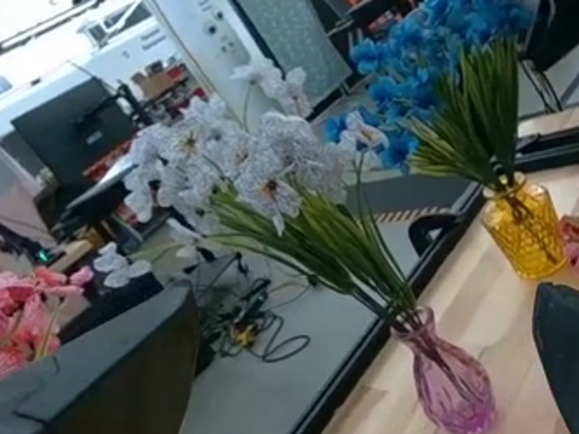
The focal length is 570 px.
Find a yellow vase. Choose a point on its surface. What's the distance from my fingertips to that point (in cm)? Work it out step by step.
Where the fingertips would meet: at (370, 306), depth: about 11.0 cm
Yellow vase: at (519, 212), depth: about 56.5 cm
Forward = object depth - fingertip depth = 56.5 - 11.0 = 45.5 cm
Right of the fingertips: about 19.2 cm
Down from the fingertips: about -1.5 cm
Total distance = sqrt(forward^2 + right^2 + down^2) = sqrt(45.5^2 + 19.2^2 + (-1.5)^2) = 49.4 cm
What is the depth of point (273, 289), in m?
3.261
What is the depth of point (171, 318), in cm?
9.0
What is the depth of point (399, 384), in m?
0.559
